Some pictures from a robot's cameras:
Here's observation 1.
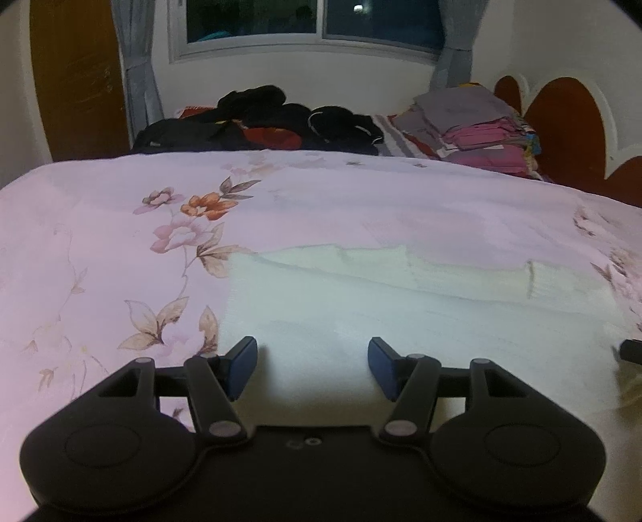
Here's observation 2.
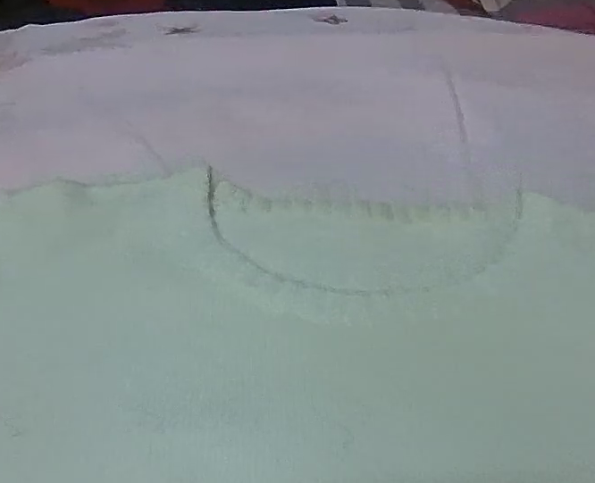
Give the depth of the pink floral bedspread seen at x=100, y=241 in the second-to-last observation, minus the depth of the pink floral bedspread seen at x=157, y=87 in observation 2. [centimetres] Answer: -12.7 centimetres
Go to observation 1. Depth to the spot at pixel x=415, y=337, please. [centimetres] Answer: 19.1 centimetres
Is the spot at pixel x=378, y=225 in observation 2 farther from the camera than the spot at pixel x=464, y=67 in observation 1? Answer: No
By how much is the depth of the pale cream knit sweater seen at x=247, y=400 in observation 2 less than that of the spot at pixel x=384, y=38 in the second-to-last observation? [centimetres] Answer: 112.0 centimetres
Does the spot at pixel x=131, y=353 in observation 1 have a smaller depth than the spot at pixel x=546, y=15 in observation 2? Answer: Yes
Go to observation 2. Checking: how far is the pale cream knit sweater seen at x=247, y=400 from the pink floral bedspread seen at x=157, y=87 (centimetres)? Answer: 21.9 centimetres
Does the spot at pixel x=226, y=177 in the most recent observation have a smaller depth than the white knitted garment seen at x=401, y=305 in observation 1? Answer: No
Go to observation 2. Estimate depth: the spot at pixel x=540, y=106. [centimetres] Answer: 38.4 centimetres
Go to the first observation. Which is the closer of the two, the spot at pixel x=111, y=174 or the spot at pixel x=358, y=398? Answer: The spot at pixel x=358, y=398
